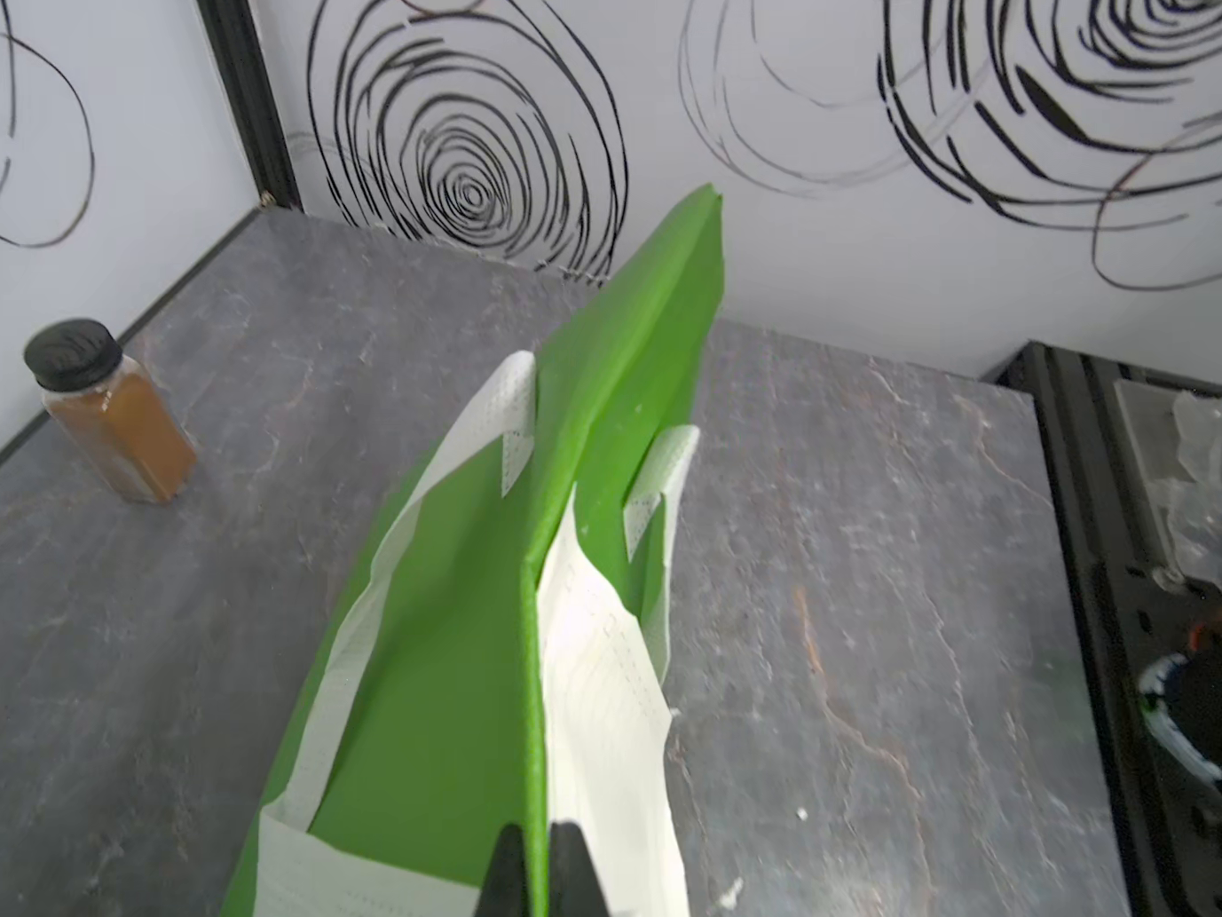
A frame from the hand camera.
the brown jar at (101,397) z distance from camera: 33.0 centimetres
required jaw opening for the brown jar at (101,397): 5.3 centimetres
